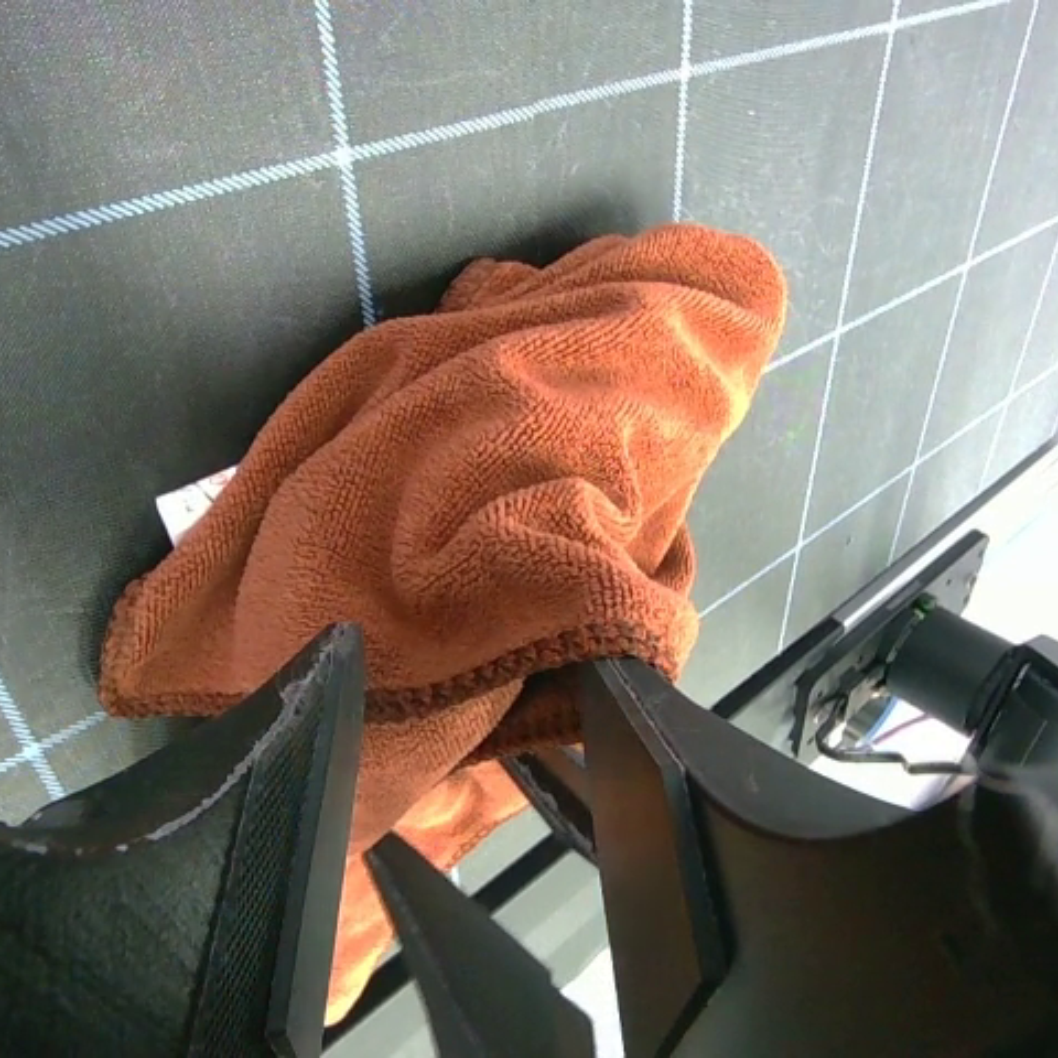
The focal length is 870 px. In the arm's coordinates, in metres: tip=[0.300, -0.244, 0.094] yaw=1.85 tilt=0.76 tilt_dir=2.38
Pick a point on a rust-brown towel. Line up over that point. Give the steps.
Rust-brown towel: at (470, 490)
Where the gripper would land: (459, 631)
Error right in the image ≈ 0.020 m
Error up in the image ≈ 0.012 m
Image right, in the arm's axes = (cos(yaw), sin(yaw)) = (cos(1.85), sin(1.85)) = (-0.276, 0.961)
Image up, in the arm's axes = (-sin(yaw), cos(yaw)) = (-0.961, -0.276)
Move = error right * image right + error up * image up = 0.020 * (-0.276, 0.961) + 0.012 * (-0.961, -0.276) = (-0.017, 0.016) m
Target = tip + move = (0.300, -0.244) + (-0.017, 0.016) = (0.283, -0.228) m
Length of the move = sqrt((-0.017)^2 + 0.016^2) = 0.023 m
Lined up already (within 0.02 m)? 0.023 >= 0.02, so no
